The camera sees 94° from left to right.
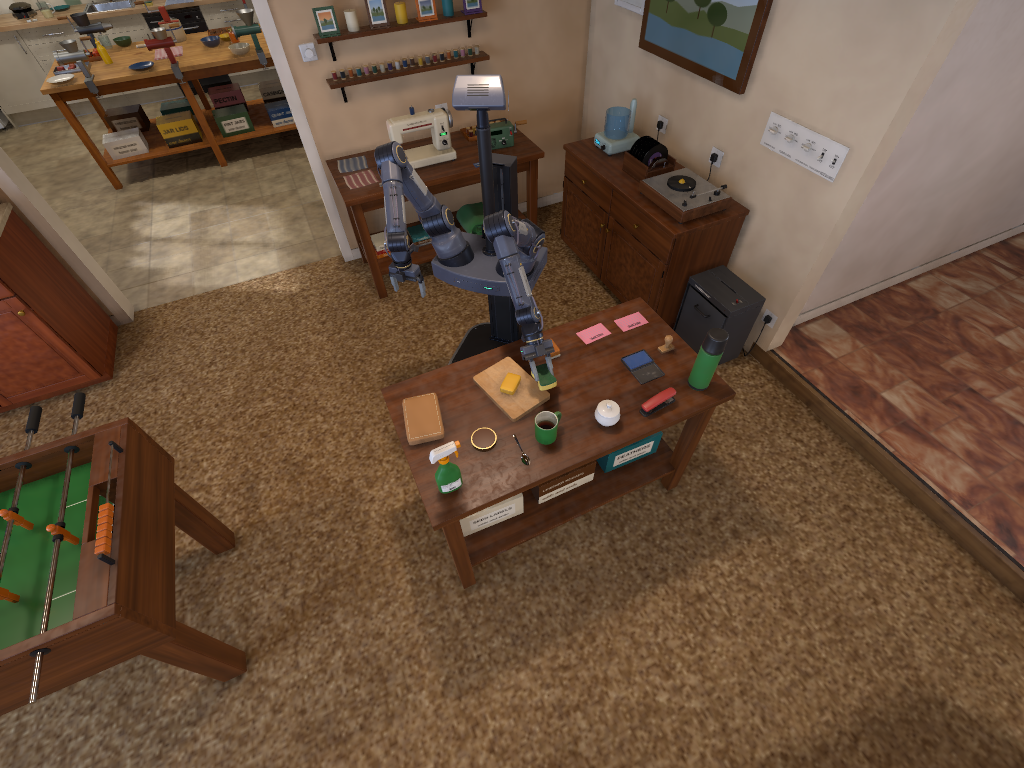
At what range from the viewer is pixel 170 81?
414.3 cm

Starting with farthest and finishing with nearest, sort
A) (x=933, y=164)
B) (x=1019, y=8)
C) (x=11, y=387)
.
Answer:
(x=11, y=387) > (x=933, y=164) > (x=1019, y=8)

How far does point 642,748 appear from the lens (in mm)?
1725

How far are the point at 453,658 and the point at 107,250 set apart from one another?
13.798 feet

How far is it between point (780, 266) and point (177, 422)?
3.427m

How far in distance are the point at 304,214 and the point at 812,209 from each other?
3.765m

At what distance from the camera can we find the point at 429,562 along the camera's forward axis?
2176 millimetres

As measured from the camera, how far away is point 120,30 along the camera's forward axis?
17.429 feet

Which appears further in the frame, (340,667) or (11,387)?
(11,387)

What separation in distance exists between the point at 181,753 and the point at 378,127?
131.34 inches

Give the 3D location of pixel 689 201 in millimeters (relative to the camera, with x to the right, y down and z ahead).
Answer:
(918, -943, 2474)

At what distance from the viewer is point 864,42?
5.976 ft

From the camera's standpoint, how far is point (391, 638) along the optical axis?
6.495 feet

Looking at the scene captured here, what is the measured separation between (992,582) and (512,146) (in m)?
3.354

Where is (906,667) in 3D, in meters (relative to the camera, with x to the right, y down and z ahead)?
(1.533, 1.102, 1.860)

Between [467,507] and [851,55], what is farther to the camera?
[851,55]

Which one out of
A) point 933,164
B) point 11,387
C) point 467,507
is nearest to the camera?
point 467,507

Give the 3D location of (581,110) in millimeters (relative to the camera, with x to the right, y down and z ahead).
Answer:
(529, -2081, 3642)

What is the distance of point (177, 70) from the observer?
4.074 metres

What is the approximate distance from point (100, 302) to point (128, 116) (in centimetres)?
279.7

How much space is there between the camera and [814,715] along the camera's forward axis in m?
1.772

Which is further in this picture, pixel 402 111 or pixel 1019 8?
pixel 402 111

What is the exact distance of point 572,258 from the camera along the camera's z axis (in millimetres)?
3609
